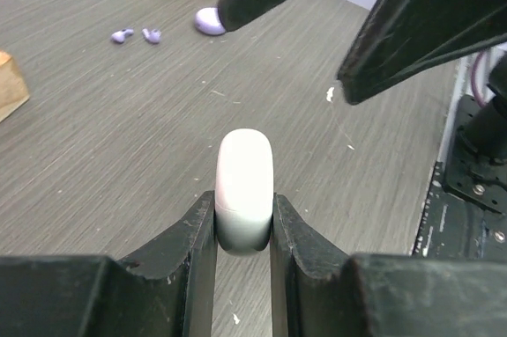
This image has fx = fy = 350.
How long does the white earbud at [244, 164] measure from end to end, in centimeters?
4.5cm.
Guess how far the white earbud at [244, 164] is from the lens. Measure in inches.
4.7in.
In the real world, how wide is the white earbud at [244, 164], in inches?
0.8in.
